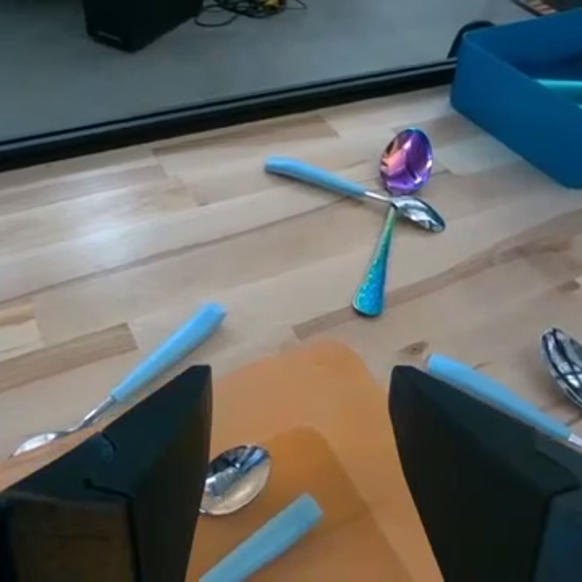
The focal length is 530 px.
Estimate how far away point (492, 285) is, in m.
0.383
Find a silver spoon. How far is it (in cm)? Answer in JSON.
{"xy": [238, 479], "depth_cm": 26.3}
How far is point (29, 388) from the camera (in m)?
0.302
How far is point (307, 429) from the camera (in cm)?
29.8
